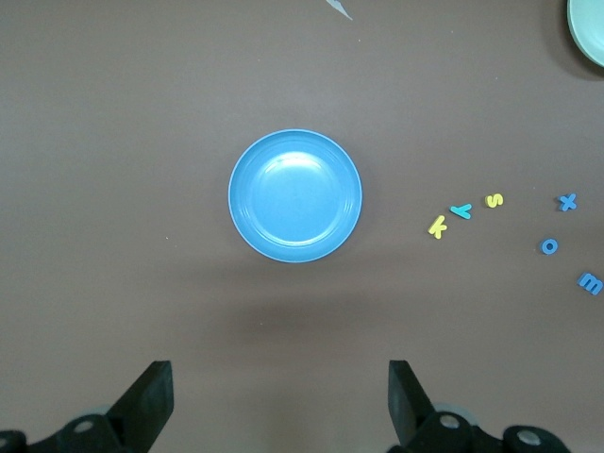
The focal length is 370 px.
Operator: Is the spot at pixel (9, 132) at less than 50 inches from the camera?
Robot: Yes
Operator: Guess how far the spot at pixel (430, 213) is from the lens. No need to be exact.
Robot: Approximately 23 inches
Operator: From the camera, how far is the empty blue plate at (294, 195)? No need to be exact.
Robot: Approximately 22 inches
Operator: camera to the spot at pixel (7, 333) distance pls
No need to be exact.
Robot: Approximately 23 inches
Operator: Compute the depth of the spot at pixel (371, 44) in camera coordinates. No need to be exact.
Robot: Approximately 21 inches
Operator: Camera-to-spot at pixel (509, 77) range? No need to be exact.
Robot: Approximately 21 inches
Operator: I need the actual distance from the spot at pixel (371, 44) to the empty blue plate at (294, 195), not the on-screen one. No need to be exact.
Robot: Approximately 10 inches
